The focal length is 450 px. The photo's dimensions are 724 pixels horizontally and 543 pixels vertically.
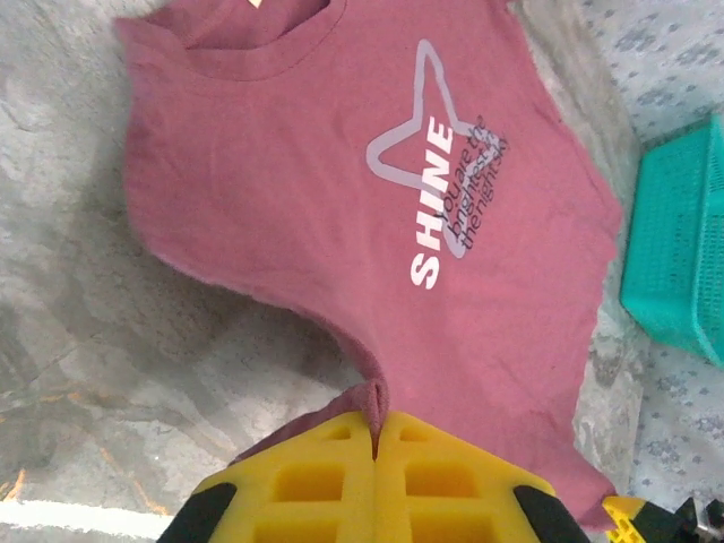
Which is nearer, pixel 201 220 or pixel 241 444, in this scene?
pixel 201 220

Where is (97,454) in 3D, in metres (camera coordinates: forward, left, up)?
(0.208, 0.128, -0.086)

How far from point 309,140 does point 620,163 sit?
23.70 inches

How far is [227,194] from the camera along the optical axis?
237mm

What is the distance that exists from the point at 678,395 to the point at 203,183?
877mm

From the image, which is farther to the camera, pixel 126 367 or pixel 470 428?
pixel 470 428

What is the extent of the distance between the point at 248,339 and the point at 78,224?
0.347ft

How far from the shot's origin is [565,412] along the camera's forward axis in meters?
0.55

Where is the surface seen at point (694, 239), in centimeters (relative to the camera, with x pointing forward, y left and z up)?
(61.6, -45.9, 4.6)

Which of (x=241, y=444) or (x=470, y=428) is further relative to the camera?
(x=470, y=428)

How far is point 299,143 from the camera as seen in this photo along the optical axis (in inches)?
10.87

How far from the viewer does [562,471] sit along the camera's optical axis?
1.616 ft

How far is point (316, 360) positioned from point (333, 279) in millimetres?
56

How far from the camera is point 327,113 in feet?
0.98

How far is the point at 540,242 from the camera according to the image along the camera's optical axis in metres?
0.51

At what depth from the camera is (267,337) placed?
10.58 inches

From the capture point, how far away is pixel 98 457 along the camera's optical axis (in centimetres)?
20.8

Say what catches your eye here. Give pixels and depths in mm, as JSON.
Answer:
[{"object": "fabric", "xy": [341, 170], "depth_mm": 303}]
